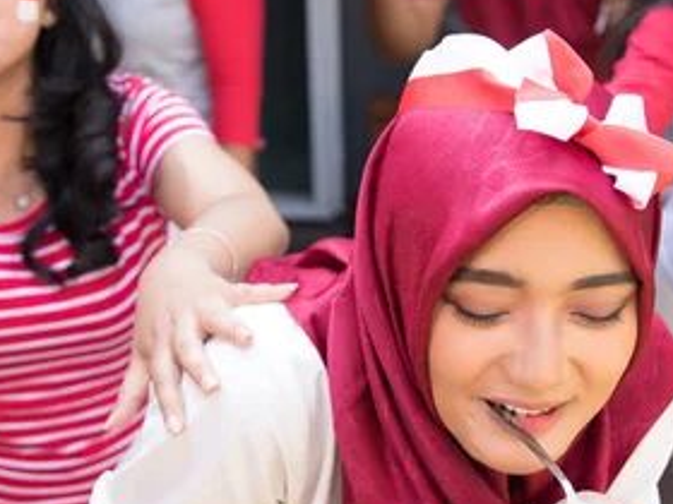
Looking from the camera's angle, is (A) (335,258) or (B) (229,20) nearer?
(A) (335,258)

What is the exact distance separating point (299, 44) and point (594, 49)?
4199 millimetres

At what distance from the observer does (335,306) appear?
1.51 meters

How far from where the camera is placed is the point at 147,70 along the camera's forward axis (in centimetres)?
361

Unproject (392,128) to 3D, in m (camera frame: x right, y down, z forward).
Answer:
(0.05, -0.11, 1.43)

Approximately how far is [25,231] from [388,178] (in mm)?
808

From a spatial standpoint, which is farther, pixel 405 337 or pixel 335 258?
pixel 335 258

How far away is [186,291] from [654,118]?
948 millimetres

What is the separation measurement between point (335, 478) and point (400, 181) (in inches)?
12.5

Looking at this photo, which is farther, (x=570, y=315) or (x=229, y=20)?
(x=229, y=20)

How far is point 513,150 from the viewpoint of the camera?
1324 millimetres

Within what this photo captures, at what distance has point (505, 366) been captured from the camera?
1353 mm

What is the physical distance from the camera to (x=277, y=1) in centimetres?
740

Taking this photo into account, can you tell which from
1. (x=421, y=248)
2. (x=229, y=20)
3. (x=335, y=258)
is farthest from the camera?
(x=229, y=20)

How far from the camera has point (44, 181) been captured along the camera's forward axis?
6.88ft

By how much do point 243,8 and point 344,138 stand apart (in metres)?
3.87

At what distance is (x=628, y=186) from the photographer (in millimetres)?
1336

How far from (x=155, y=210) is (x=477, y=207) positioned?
936mm

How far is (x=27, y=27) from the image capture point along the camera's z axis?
209 cm

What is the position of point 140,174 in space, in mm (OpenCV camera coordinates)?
(-265, -106, 2137)

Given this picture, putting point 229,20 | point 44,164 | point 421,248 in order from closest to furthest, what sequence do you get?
point 421,248
point 44,164
point 229,20

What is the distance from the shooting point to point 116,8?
11.7ft

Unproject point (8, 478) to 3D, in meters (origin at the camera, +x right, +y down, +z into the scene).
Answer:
(-0.44, 0.31, 2.13)
